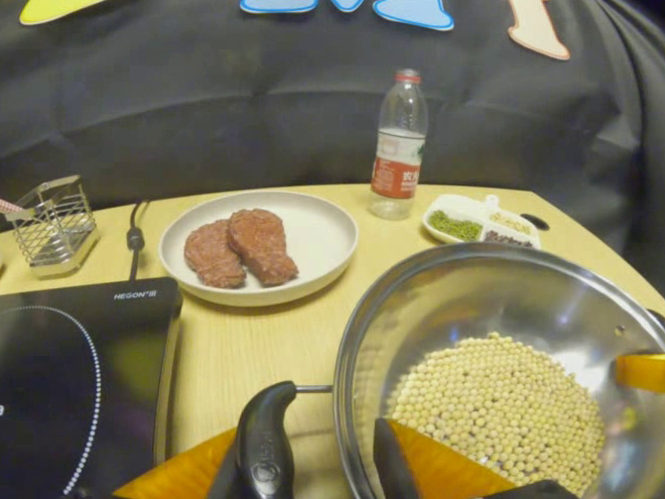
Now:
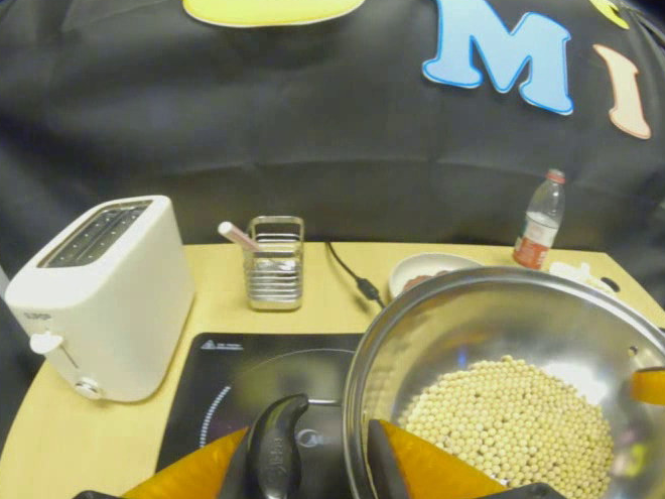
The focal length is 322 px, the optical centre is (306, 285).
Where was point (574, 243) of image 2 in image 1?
[485, 178]
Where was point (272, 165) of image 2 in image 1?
[80, 132]
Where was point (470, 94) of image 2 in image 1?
[304, 19]
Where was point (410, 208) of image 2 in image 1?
[238, 152]
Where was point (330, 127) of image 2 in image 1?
[130, 80]
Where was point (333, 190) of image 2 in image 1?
[142, 145]
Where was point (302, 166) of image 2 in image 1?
[108, 126]
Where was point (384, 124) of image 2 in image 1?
[187, 64]
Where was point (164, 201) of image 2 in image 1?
out of view
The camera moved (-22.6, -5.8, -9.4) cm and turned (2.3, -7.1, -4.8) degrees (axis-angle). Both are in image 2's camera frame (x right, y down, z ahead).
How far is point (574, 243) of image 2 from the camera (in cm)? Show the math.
Same point in image 1: (485, 178)
Lens distortion: too large to triangulate
Depth by eye ≈ 59.5 cm
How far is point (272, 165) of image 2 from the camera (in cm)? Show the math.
Same point in image 1: (80, 132)
Lens distortion: too large to triangulate
Depth by eye ≈ 49.9 cm
